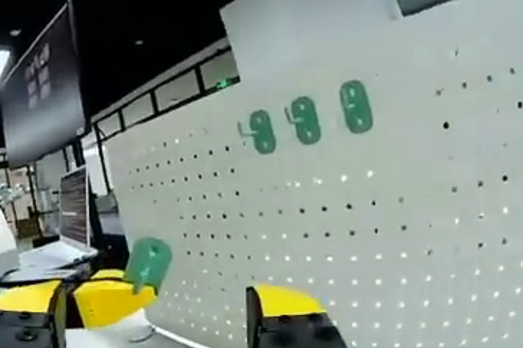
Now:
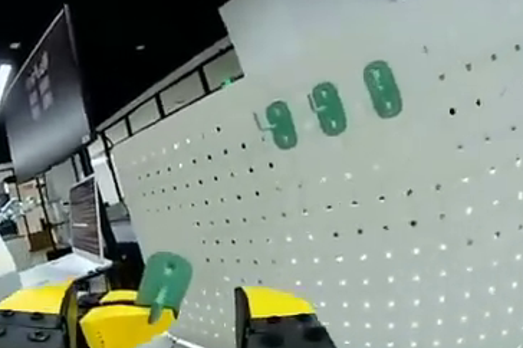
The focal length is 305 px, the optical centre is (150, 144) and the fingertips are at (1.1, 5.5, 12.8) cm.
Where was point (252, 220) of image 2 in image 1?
[231, 217]
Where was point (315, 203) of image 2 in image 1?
[291, 205]
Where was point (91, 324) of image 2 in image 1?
[83, 296]
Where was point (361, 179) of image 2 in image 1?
[337, 186]
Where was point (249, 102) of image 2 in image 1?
[234, 109]
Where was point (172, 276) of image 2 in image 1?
[155, 259]
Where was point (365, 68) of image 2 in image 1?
[343, 85]
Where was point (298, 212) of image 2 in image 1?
[274, 212]
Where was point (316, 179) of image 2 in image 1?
[294, 183]
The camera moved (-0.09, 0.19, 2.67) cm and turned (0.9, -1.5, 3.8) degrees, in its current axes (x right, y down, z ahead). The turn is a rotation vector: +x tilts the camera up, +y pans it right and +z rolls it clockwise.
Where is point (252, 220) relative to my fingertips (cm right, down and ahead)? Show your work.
In image 1: (231, 217)
Lens distortion: small
Without the rotation = (231, 217) rotated by (-0.9, 1.5, -3.8) degrees = (245, 217)
Parallax in x = 245 - 252 = -7 px, too small to triangulate
Estimated depth ≈ 30.7 cm
Right of the camera ≈ 10.9 cm
Down from the camera ≈ 8.2 cm
Offset = (right, down, depth) - fingertips = (10.9, 8.2, 30.7) - (1.1, 5.5, 12.8) = (9.8, 2.7, 17.9) cm
Is that point where the fingertips would close? no
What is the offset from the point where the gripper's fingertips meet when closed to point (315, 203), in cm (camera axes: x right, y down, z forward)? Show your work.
In image 1: (291, 205)
Lens distortion: too large to triangulate
Estimated depth ≈ 24.5 cm
Right of the camera ≈ 15.0 cm
Down from the camera ≈ 5.4 cm
Offset = (right, down, depth) - fingertips = (15.0, 5.4, 24.5) - (1.1, 5.5, 12.8) = (13.9, -0.1, 11.7) cm
Is that point where the fingertips would close? no
